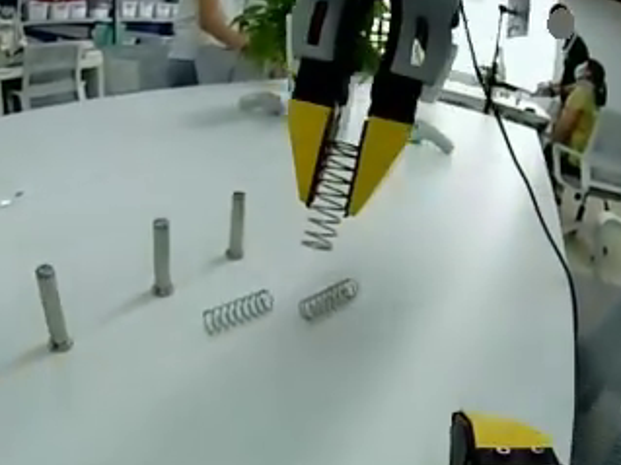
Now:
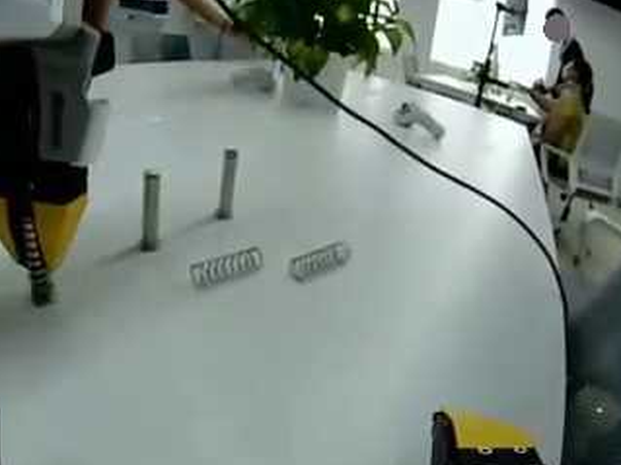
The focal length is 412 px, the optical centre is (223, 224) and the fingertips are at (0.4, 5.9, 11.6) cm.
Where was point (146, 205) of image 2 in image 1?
[157, 251]
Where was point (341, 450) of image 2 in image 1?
out of view
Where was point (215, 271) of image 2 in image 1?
[226, 316]
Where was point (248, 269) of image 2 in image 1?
[259, 312]
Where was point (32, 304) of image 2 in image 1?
[49, 349]
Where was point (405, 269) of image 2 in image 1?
[414, 301]
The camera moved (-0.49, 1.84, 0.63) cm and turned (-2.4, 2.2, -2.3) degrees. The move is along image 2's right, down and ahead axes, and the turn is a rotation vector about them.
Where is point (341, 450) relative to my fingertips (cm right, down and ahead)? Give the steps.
Match in image 1: out of view, so can't triangulate
Estimated depth: about 16.1 cm
Right of the camera: about 5.3 cm
Down from the camera: about 10.3 cm
From the fingertips = (right, down, depth) - fingertips = (5.3, 10.3, 16.1) - (0.4, 5.9, 11.6) = (4.9, 4.4, 4.5) cm
If I closed now, would that point be between the fingertips? no
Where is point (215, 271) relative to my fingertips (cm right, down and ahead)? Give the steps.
Match in image 1: (226, 316)
Lens distortion: small
Without the rotation = (226, 316) rotated by (2.4, -2.2, 2.3) degrees = (207, 298)
Shift in y = 298 - 271 = 27 px
Pixels from centre = 298 - 224 = 74 px
Depth = (focal length * move down - pixels from centre * move ahead) / shift = (412 * 1.84 - 74 * 0.63) / 27 = (758.08 - 46.62) / 27 = 711.46 / 27 = 26.4 cm
Right of the camera = (x - centre x) * depth / focal length = (215 - 223) * 26.4 / 412 = -0.5 cm
Down from the camera = (y - centre y) * depth / focal length = (271 - 224) * 26.4 / 412 = 3.0 cm
From the fingertips = (right, down, depth) - fingertips = (-0.5, 3.0, 26.4) - (0.4, 5.9, 11.6) = (-0.9, -2.9, 14.8) cm
If I closed now, would that point be between the fingertips? no
